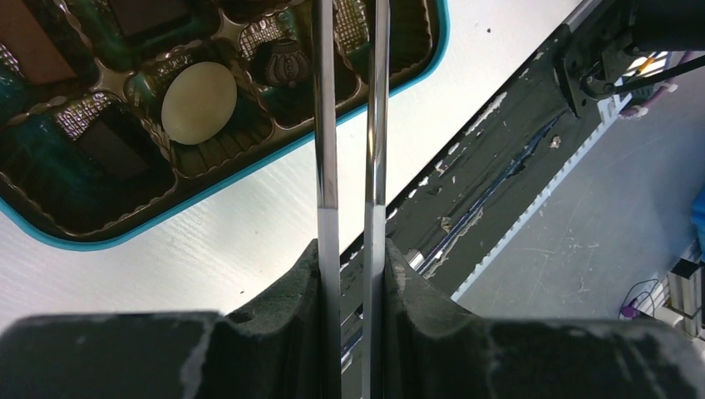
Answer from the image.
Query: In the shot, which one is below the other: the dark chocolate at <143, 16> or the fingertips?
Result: the fingertips
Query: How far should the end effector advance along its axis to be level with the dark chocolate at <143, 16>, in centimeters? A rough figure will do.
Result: approximately 5 centimeters
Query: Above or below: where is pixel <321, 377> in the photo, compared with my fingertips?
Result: below
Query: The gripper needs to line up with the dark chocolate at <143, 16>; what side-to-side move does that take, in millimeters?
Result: left: 75 millimeters
